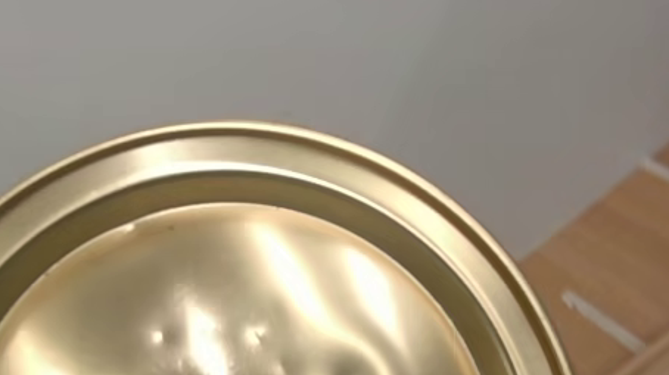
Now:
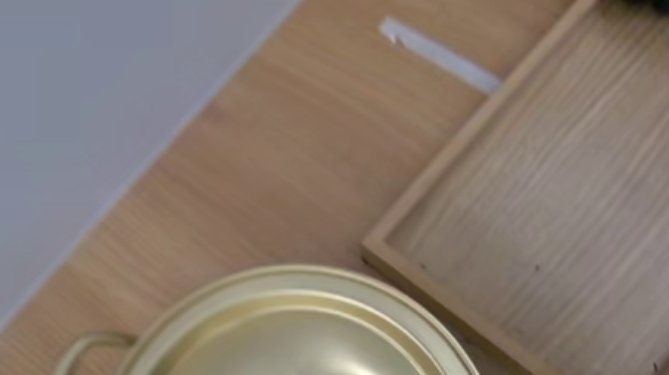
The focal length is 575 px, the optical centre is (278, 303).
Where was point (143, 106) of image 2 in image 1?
hidden
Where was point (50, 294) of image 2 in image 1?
out of view
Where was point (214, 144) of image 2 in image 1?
hidden
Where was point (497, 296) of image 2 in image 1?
out of view
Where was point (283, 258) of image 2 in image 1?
out of view
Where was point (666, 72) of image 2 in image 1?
out of view
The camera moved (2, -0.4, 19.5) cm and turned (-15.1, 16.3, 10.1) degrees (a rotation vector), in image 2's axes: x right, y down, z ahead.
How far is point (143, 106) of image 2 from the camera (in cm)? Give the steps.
Same point in image 1: hidden, so can't triangulate
Estimated depth ≈ 34.6 cm
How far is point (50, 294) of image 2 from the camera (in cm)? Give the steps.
Same point in image 1: out of view, so can't triangulate
Estimated depth ≈ 40.9 cm
